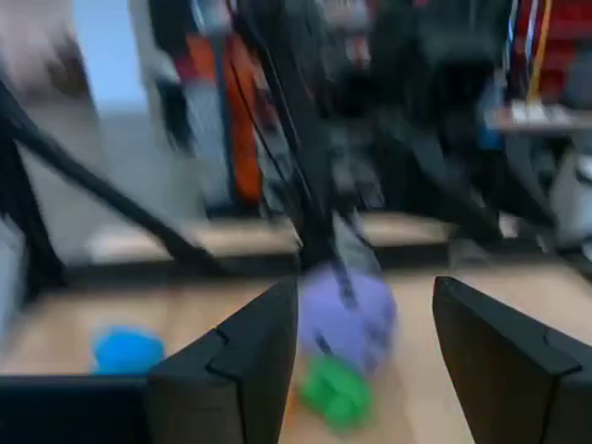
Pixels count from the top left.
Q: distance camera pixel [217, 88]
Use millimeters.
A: 2356 mm from the camera.
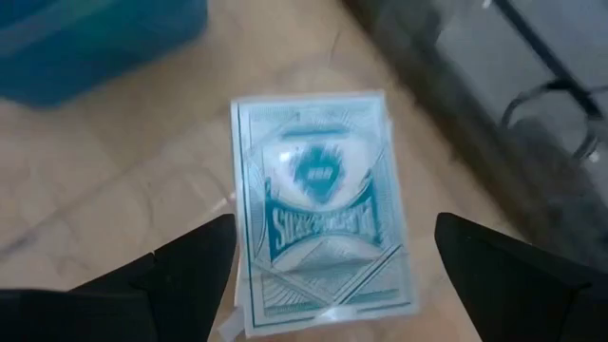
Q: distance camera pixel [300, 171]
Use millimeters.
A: 139 mm from the camera.
